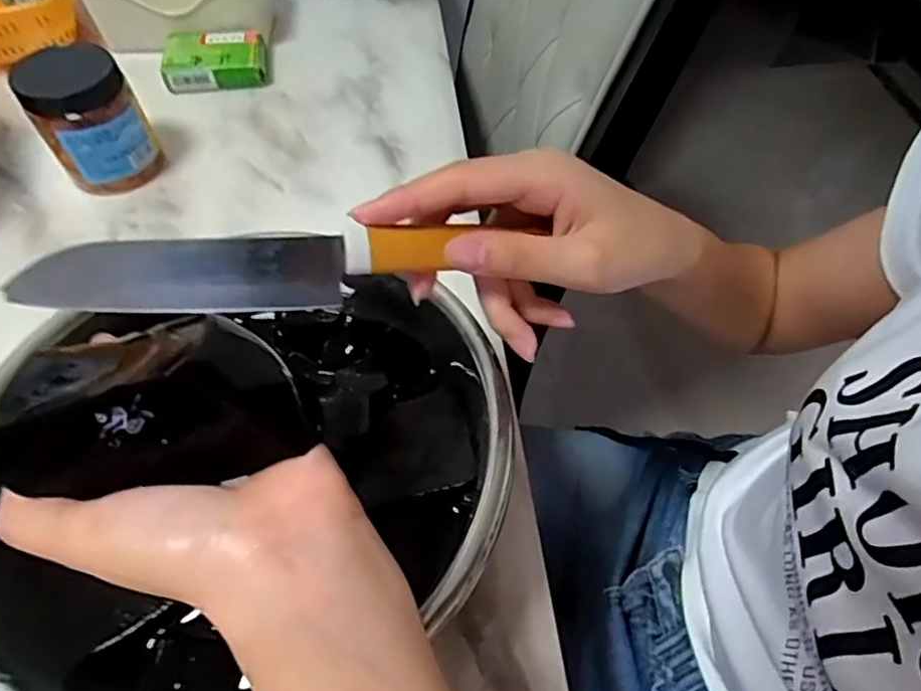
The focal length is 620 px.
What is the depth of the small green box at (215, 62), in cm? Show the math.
Edges: (160, 65), (270, 59)
Physical size ≈ 10.8 cm
Size in the image = √((270 − 160)² + (65 − 59)²) = 110 px
Depth = focal length × physical size ÷ size in the image = 620 × 10.8 ÷ 110 = 60.9 cm
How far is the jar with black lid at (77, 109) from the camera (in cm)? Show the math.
Edges: (48, 47), (135, 189)
Physical size ≈ 13.0 cm
Size in the image = √((135 − 48)² + (189 − 47)²) = 167 px
Depth = focal length × physical size ÷ size in the image = 620 × 13.0 ÷ 167 = 48.3 cm
